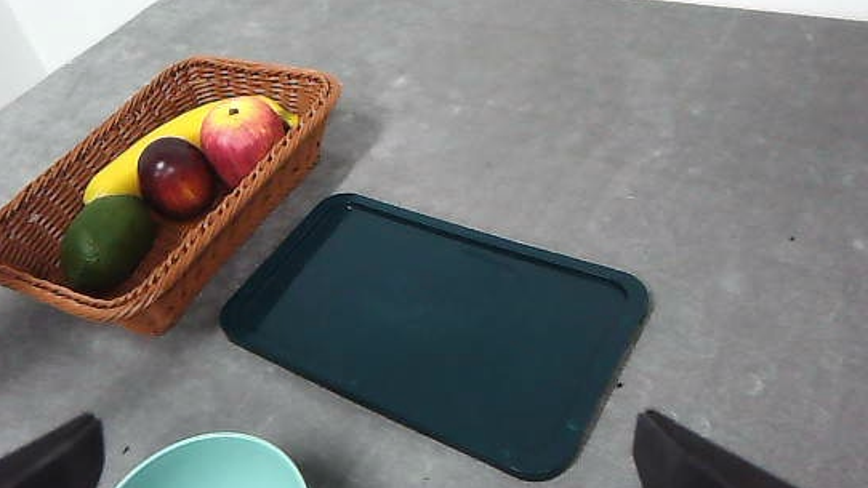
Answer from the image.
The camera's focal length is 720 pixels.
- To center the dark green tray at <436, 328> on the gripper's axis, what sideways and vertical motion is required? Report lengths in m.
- 0.046 m to the right, then 0.148 m down
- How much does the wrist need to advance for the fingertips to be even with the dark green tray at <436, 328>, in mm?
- 336 mm
